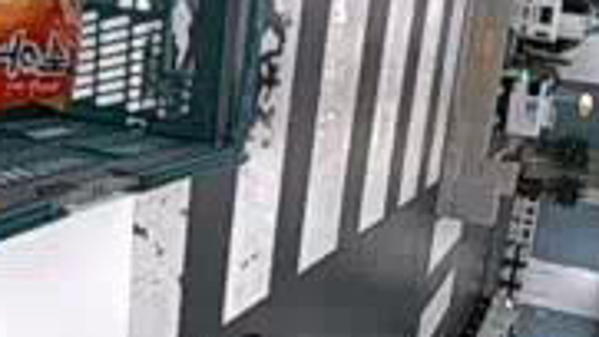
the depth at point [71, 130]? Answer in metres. 0.53
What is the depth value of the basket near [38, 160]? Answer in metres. 0.42
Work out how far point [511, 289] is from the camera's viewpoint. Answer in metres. 13.32
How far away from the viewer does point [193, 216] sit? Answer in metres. 2.39
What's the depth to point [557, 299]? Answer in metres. 12.93
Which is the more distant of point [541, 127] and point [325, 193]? point [541, 127]
